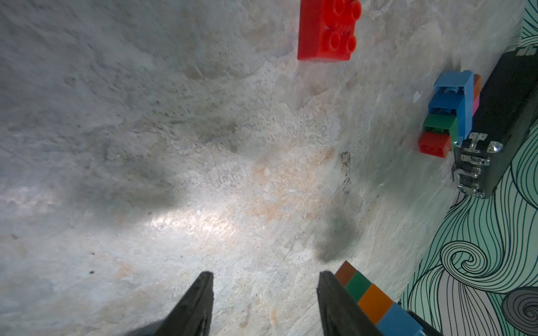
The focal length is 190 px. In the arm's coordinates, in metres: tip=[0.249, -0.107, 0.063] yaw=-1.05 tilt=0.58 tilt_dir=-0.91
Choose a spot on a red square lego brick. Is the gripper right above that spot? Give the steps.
Red square lego brick: at (327, 41)
Going straight down, the gripper lands at: (224, 219)
Error right in the image: about 0.064 m
Error up in the image: about 0.106 m
Image right, in the arm's axes = (cos(yaw), sin(yaw)) = (cos(-1.05), sin(-1.05)) = (0.498, -0.867)
Image up, in the arm's axes = (-sin(yaw), cos(yaw)) = (0.867, 0.498)
Move = error right * image right + error up * image up = 0.064 * (0.498, -0.867) + 0.106 * (0.867, 0.498) = (0.124, -0.003) m
Target = tip + move = (0.249, -0.107) + (0.124, -0.003) = (0.373, -0.110) m
Distance to move = sqrt(0.124^2 + (-0.003)^2) = 0.124 m
Lined up (within 0.02 m)? 0.124 >= 0.02, so no
